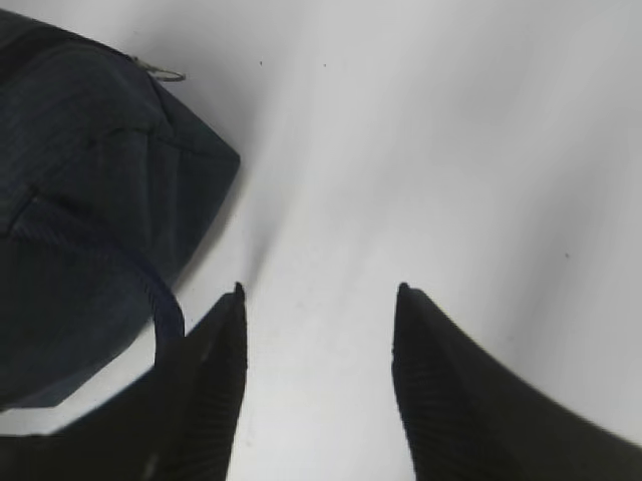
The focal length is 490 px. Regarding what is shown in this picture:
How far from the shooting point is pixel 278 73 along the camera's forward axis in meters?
0.373

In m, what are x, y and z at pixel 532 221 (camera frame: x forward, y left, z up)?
(0.352, -0.148, 0.000)

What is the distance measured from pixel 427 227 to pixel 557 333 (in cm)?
11.5

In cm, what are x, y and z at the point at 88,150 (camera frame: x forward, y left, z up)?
(20.9, 9.9, 3.0)

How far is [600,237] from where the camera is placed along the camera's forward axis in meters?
0.347

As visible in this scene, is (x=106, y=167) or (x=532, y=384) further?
(x=532, y=384)

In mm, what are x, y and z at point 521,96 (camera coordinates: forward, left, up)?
(356, -142, 90)

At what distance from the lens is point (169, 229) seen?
28.9 cm

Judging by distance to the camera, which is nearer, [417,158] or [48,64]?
[48,64]

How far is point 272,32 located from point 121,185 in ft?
0.654

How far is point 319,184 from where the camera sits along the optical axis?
36.7cm

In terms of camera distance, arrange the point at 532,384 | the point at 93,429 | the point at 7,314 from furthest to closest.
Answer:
the point at 532,384, the point at 7,314, the point at 93,429

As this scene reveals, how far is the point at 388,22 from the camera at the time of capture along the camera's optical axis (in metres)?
0.367

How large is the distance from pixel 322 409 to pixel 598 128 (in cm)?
28.1

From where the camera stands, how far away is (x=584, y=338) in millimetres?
346

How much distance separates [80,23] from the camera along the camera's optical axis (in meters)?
0.389

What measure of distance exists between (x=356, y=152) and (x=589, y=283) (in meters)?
0.188

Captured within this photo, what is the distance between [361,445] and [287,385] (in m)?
0.068

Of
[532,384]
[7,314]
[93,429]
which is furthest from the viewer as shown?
[532,384]

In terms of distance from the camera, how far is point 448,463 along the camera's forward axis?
8.0cm

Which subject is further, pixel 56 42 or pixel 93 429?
pixel 56 42

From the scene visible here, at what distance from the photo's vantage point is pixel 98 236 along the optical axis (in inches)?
8.63

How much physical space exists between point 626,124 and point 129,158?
1.074 ft
